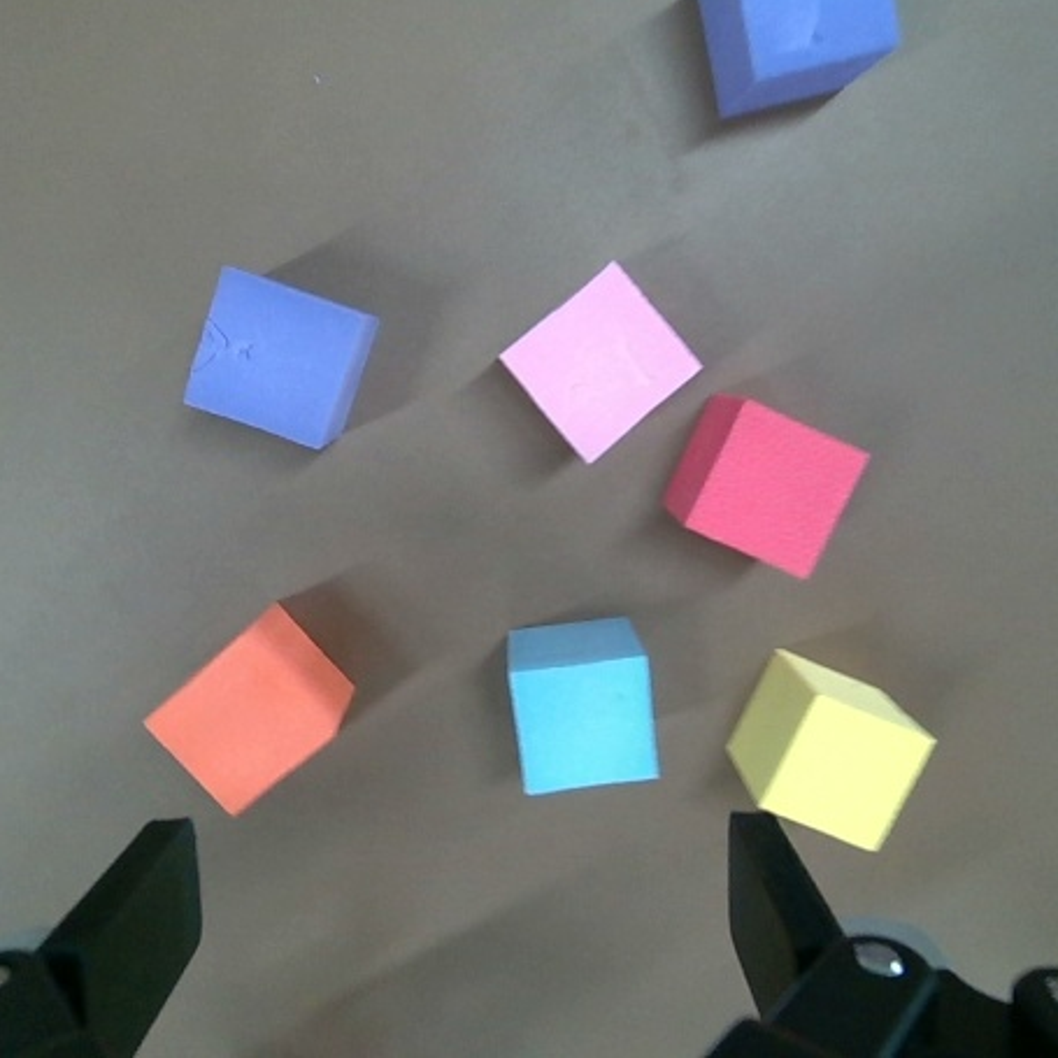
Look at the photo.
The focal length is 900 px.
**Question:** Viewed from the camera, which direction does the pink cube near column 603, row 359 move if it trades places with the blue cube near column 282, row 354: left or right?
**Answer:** left

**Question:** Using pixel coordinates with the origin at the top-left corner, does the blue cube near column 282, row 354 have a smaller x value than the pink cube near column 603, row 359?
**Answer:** yes

